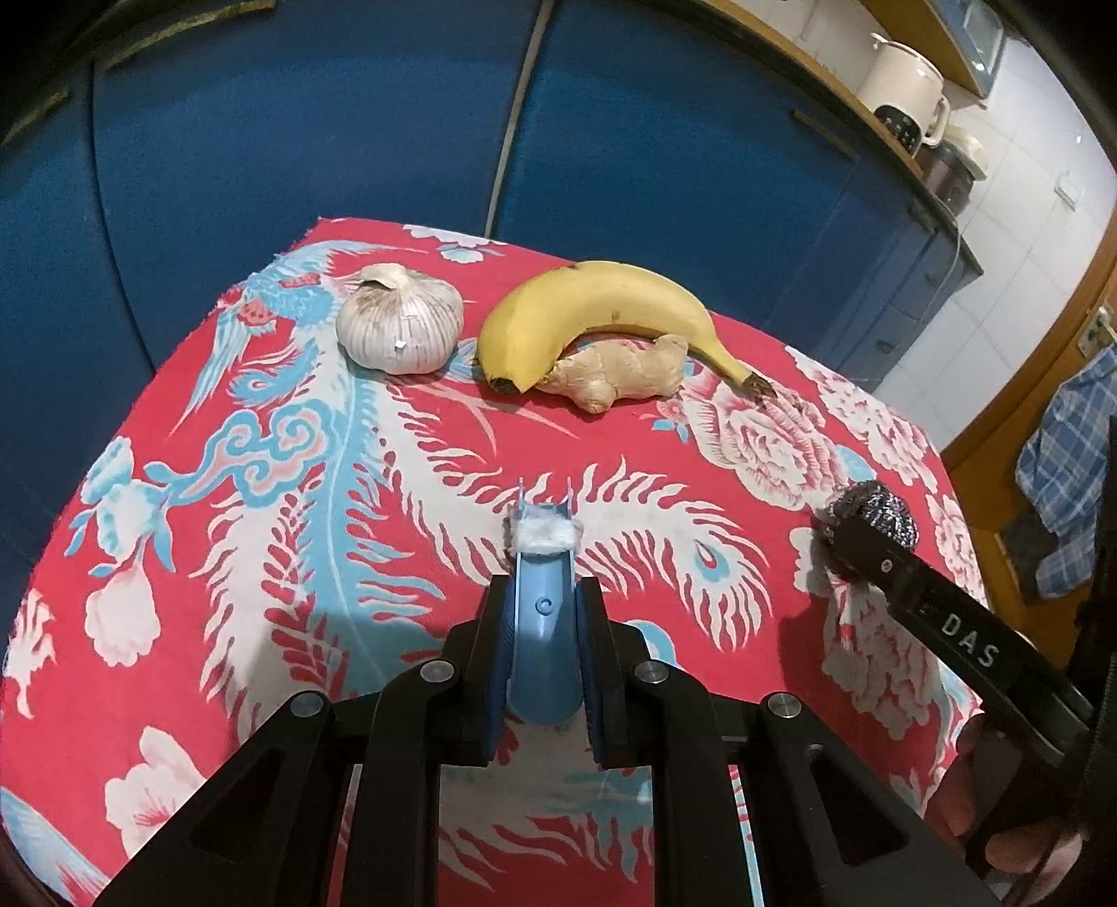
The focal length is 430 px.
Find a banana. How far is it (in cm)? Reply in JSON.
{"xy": [556, 307], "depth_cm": 17.7}
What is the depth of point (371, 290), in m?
0.153
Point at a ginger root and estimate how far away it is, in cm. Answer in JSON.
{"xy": [602, 372], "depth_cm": 17.4}
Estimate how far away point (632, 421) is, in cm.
19.1
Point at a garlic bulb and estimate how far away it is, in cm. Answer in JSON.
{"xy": [401, 322], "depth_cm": 14.9}
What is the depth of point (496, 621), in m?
0.097
